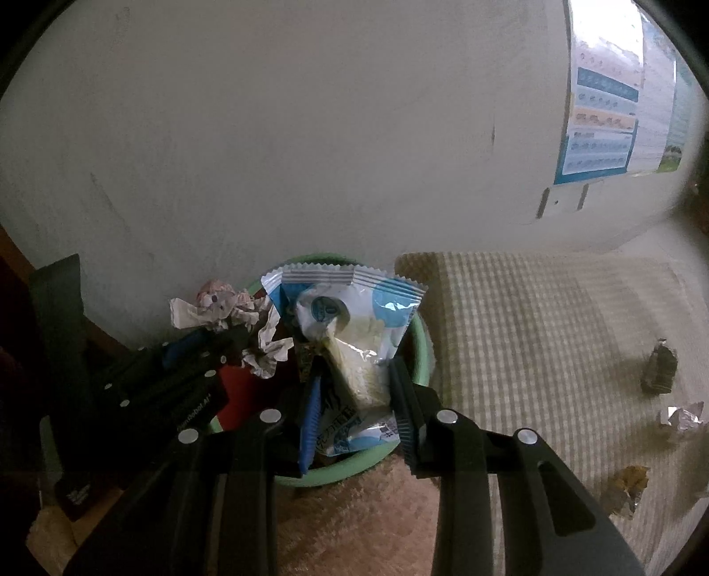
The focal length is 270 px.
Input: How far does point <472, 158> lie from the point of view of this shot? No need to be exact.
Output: About 0.37 m
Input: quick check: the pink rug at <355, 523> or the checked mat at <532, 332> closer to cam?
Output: The pink rug
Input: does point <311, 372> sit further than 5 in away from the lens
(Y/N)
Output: N
